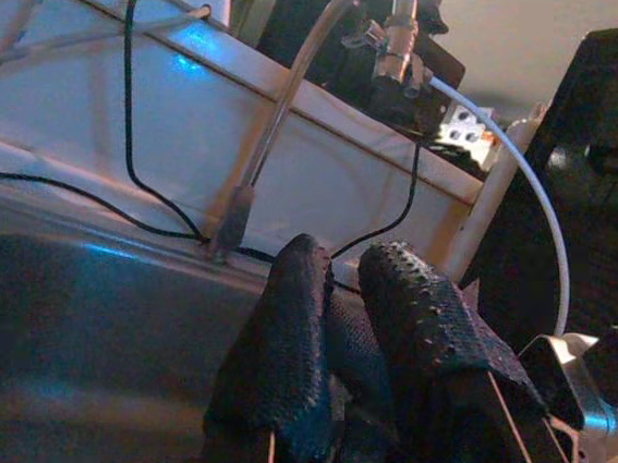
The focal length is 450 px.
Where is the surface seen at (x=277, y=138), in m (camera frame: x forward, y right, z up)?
(0.560, -0.041, 0.119)

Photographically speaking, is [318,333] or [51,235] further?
[51,235]

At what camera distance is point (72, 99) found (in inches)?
18.18

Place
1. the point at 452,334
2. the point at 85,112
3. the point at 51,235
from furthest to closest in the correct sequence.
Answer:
the point at 85,112 > the point at 51,235 > the point at 452,334

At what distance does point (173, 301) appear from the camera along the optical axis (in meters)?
0.474

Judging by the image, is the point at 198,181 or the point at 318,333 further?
the point at 198,181

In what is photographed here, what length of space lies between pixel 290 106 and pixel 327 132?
0.092 meters

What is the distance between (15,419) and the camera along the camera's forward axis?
1.290 ft

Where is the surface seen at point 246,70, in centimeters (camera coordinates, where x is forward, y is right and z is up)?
(50.4, -7.2, 18.7)

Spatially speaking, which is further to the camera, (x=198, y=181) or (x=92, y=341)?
(x=198, y=181)

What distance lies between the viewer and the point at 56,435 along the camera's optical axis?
408 millimetres

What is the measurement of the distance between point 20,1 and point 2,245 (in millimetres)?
232

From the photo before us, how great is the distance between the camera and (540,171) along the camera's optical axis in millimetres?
562

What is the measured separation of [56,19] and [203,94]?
15.8 centimetres

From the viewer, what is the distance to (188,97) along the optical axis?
1.656 feet

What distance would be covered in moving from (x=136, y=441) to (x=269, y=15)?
0.556m

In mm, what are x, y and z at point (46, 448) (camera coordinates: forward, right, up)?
(394, -237, -196)

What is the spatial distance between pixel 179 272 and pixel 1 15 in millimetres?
295

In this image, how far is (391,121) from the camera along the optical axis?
24.34 inches

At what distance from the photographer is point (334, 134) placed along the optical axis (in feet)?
1.911

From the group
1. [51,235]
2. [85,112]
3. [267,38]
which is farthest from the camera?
[267,38]

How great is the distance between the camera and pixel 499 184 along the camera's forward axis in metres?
0.594

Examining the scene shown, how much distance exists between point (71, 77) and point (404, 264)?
485 mm
